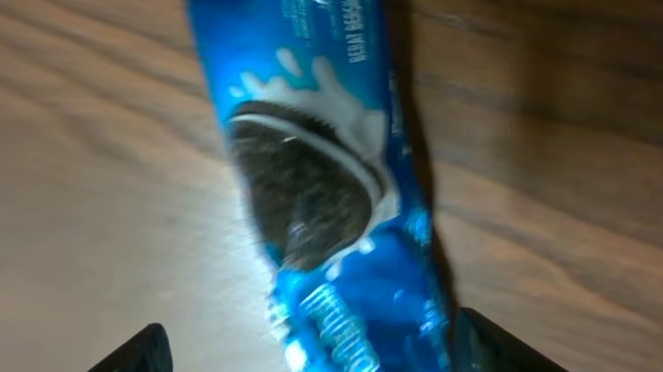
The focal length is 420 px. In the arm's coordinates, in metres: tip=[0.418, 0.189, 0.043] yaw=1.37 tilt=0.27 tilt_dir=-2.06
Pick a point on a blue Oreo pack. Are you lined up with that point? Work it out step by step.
Blue Oreo pack: pixel (287, 24)
Going straight down, the gripper lands at: (319, 299)
Gap right in the image ≈ -0.009 m
Gap up in the image ≈ 0.071 m
Image right, in the arm's axes = (cos(yaw), sin(yaw)) = (cos(1.37), sin(1.37)) = (0.199, 0.980)
Image up, in the arm's axes = (-sin(yaw), cos(yaw)) = (-0.980, 0.199)
Move = gap right * image right + gap up * image up = -0.009 * (0.199, 0.980) + 0.071 * (-0.980, 0.199) = (-0.071, 0.005) m
Goal = tip + move = (0.418, 0.189) + (-0.071, 0.005) = (0.347, 0.194) m
Distance to move = sqrt((-0.071)^2 + 0.005^2) = 0.071 m
Lined up (within 0.02 m)? 0.071 >= 0.02, so no
